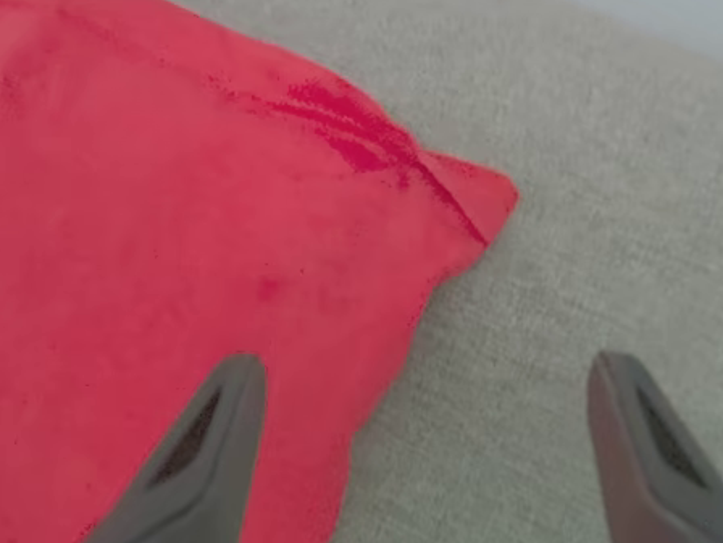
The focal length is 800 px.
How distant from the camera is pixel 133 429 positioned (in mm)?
200

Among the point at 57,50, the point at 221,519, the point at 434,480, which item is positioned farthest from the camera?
the point at 57,50

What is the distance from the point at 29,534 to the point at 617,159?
0.188 meters

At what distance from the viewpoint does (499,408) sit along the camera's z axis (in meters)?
0.203

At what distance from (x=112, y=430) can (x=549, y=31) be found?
7.32 inches

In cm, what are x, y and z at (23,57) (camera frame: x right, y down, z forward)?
(-10.4, -6.6, 24.9)

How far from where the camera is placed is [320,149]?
0.757 feet

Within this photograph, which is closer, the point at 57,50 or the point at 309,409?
the point at 309,409

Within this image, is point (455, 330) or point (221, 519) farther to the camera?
point (455, 330)

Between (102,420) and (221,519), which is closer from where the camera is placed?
(221,519)

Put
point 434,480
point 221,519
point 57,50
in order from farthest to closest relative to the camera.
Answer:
point 57,50 > point 434,480 > point 221,519

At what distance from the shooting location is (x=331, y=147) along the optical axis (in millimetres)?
230

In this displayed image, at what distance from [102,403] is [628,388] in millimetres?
145

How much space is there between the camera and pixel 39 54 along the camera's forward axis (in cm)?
24.9

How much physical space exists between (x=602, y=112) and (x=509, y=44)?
0.040m

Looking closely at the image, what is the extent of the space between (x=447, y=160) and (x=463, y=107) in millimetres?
29

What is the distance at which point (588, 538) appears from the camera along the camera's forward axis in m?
0.189

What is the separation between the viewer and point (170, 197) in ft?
0.753

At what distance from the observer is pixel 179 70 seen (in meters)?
0.246

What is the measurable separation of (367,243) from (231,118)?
58 mm

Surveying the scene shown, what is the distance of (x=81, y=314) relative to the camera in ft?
0.707

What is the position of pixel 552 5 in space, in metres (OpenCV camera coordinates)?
(0.067, -0.094, 0.275)

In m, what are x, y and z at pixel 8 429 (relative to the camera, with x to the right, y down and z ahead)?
(-0.086, 0.038, 0.203)
